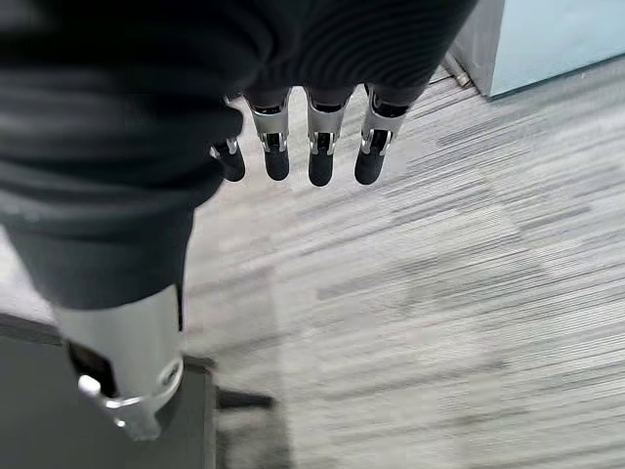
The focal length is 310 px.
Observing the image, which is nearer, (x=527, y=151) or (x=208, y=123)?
(x=208, y=123)

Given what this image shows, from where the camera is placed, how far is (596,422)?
0.456 metres

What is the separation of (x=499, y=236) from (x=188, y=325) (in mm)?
781

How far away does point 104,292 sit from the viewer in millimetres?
72

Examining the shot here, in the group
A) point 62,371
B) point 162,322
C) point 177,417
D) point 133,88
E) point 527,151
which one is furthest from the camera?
point 527,151

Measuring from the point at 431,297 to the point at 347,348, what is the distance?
0.666ft

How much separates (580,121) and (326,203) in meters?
0.591

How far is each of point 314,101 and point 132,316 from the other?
11.4cm

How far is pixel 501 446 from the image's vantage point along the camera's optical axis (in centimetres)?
49.0

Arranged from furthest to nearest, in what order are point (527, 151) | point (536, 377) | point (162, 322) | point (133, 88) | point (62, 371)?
1. point (527, 151)
2. point (536, 377)
3. point (62, 371)
4. point (162, 322)
5. point (133, 88)

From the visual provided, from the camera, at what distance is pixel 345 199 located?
82.5 centimetres

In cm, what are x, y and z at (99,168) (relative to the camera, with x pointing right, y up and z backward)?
(-3.3, 1.3, -5.2)

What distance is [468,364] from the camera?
0.556 meters

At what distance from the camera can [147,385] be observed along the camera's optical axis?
99 millimetres

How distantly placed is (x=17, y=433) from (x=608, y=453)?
2.362ft

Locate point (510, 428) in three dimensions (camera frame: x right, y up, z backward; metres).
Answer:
(0.348, -0.290, -0.495)

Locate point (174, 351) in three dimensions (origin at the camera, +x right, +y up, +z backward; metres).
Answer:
(-0.039, -0.033, -0.101)

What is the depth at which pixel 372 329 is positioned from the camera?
25.57 inches

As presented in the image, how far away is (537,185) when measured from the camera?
0.649 metres

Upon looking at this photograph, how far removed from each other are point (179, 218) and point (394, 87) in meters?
0.071

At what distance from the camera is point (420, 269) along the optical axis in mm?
666

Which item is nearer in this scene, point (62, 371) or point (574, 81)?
point (62, 371)

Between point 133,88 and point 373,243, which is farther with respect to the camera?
point 373,243
